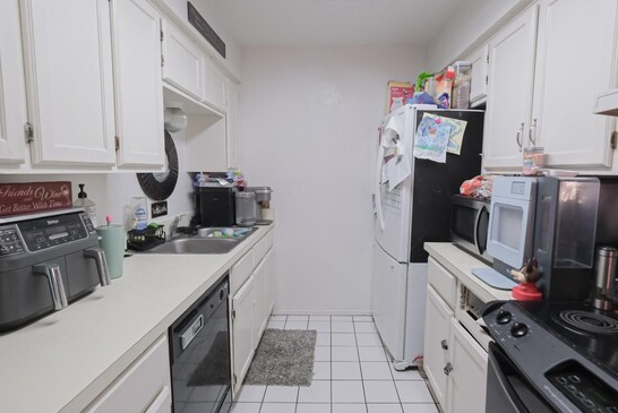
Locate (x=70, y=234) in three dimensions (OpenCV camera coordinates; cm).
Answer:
(-77, 9, 107)

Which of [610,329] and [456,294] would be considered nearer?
[610,329]

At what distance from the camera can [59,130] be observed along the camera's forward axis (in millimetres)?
1005

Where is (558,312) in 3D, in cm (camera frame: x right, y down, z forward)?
(78, 33, 95)

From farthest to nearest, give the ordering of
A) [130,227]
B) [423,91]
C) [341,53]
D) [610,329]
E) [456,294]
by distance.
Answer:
[341,53], [423,91], [130,227], [456,294], [610,329]

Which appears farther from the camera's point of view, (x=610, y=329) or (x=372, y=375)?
(x=372, y=375)

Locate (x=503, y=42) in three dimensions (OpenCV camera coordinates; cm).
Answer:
(107, -90, 168)

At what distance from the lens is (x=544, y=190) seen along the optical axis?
1079 mm

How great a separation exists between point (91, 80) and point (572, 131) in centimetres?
181

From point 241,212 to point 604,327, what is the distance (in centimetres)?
226

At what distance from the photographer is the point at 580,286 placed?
105cm

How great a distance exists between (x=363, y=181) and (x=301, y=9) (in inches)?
57.7

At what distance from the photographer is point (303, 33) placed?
261 cm

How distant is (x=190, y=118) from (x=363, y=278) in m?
2.08

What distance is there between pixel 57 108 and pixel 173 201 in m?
1.40

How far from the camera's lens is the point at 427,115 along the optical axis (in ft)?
6.49

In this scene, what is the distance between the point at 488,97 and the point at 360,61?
1.35 metres

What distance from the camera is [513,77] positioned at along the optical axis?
1.59m

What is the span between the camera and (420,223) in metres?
2.06

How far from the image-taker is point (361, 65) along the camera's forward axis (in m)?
2.85

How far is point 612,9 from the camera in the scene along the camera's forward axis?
1038 mm

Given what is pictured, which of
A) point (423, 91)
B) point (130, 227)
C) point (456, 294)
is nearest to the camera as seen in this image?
point (456, 294)

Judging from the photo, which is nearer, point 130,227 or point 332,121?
point 130,227
